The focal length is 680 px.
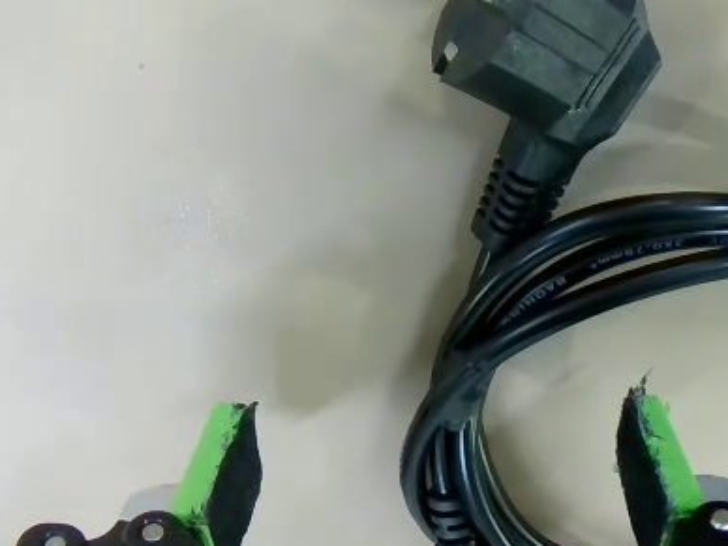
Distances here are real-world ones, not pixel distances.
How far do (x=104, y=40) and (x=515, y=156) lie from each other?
0.313 ft

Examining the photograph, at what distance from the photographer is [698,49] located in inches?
5.14

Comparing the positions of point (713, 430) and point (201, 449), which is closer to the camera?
point (201, 449)

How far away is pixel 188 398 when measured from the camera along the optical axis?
0.176 meters

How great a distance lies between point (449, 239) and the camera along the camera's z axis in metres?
0.153

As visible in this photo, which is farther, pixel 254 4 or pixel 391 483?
pixel 391 483

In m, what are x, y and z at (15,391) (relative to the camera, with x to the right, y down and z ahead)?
(-0.104, 0.036, 0.183)

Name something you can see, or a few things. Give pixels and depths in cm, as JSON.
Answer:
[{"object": "coil", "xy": [689, 381], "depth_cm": 16.2}]

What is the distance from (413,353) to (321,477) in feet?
0.156

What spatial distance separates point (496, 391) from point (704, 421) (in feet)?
0.198

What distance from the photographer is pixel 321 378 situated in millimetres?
170

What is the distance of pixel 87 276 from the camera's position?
6.50 inches

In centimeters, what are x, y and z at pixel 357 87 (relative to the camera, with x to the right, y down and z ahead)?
(-0.2, -3.9, 14.1)

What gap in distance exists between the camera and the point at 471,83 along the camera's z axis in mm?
113

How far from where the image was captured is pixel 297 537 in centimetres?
19.3

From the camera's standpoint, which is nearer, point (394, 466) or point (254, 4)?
point (254, 4)

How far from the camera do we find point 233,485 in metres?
0.136

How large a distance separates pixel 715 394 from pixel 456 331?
0.078 m
